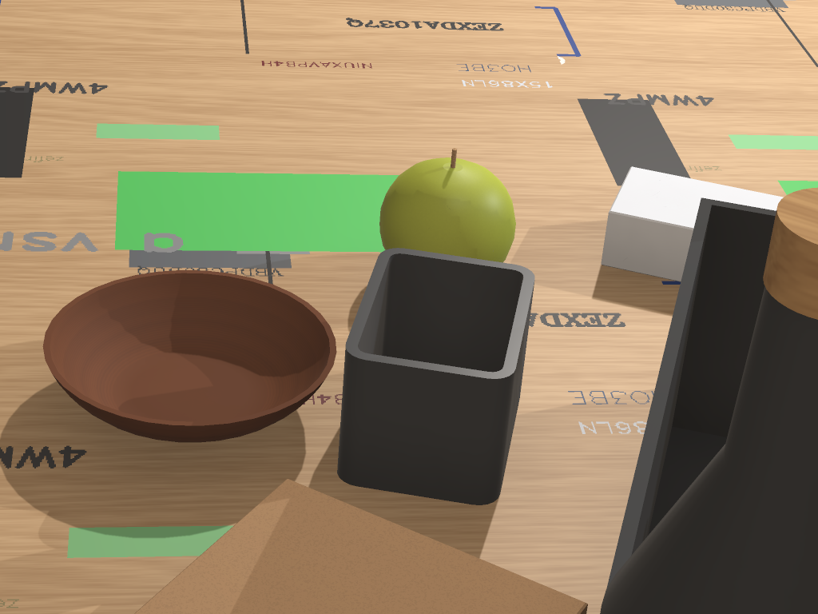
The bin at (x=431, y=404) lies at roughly 77.0 cm from the camera.
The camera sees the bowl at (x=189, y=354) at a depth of 87.2 cm.
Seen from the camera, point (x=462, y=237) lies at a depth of 91.2 cm.
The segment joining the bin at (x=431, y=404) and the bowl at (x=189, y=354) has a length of 15.4 cm.
